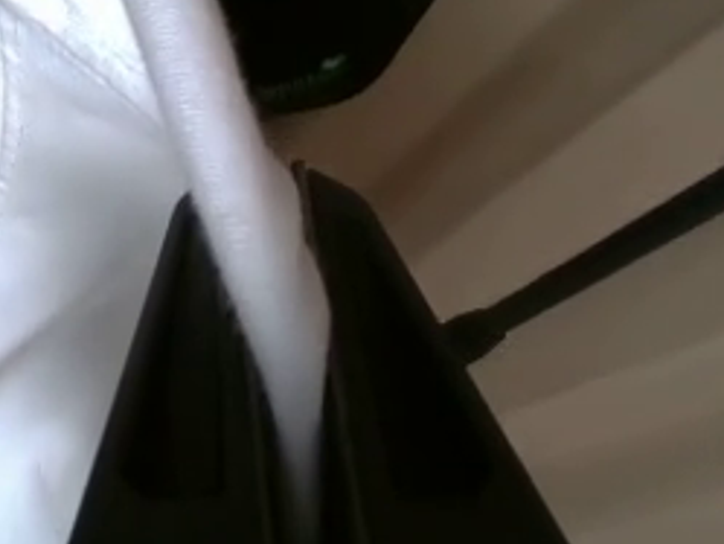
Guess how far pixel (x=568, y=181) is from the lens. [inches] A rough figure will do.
roughly 40 in

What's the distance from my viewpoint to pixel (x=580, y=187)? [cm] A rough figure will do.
roughly 101 cm

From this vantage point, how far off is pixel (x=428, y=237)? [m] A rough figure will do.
roughly 1.20 m

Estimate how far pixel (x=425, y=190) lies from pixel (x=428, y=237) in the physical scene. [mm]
roughly 77 mm

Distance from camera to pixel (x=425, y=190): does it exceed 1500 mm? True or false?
false

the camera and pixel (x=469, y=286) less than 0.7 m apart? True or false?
false

